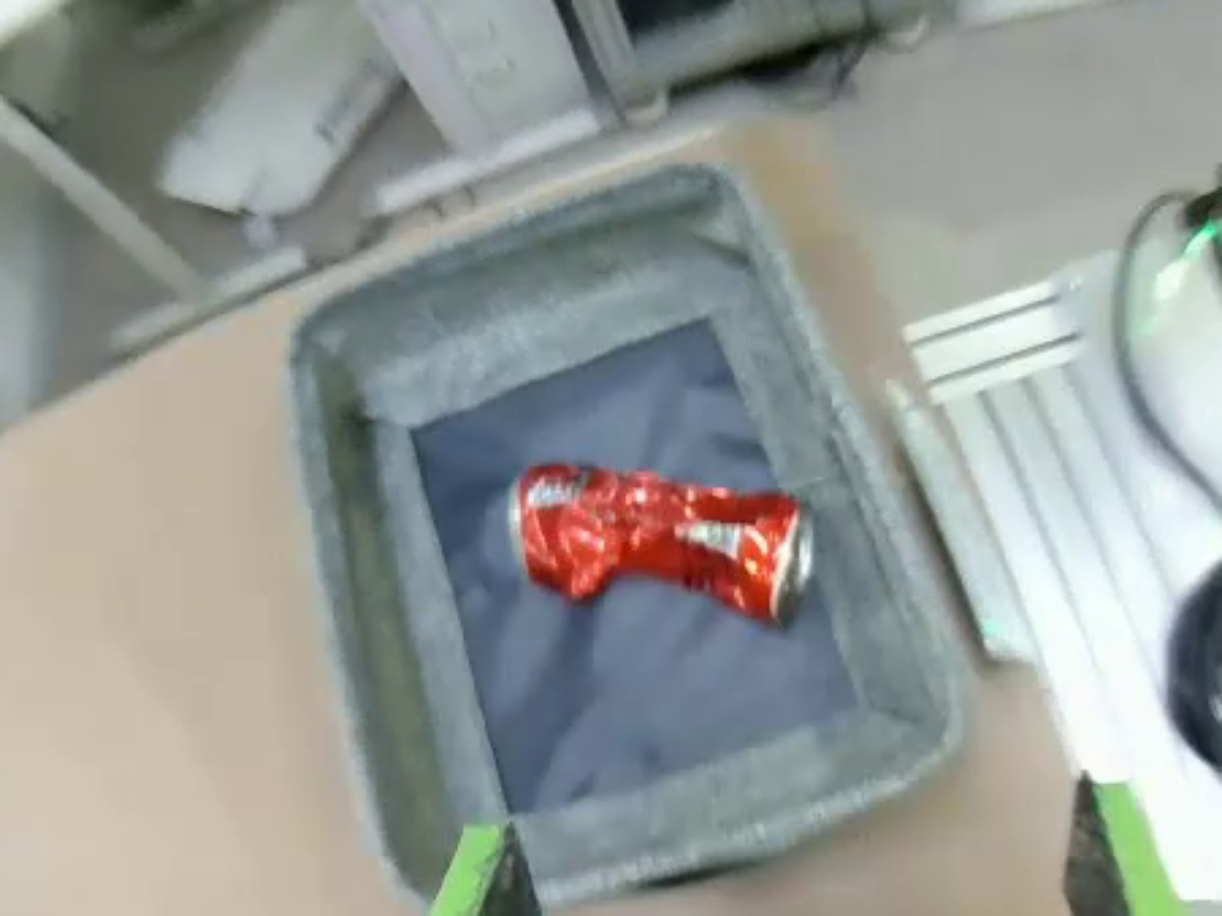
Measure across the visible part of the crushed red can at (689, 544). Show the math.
Real size ≈ 12.3 cm
Edges: (513, 523), (809, 559)
Apparent size = √((809 - 513)² + (559 - 523)²) = 298 px
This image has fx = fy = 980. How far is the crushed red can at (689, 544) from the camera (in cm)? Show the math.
Distance from the camera = focal length · real size / apparent size = 980 · 12.3 / 298 = 40.4 cm
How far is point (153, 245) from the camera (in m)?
1.489
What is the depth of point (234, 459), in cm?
50.7
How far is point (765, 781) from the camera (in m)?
0.393
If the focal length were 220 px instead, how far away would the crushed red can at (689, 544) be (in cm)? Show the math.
Distance from the camera = focal length · real size / apparent size = 220 · 12.3 / 298 = 9.1 cm
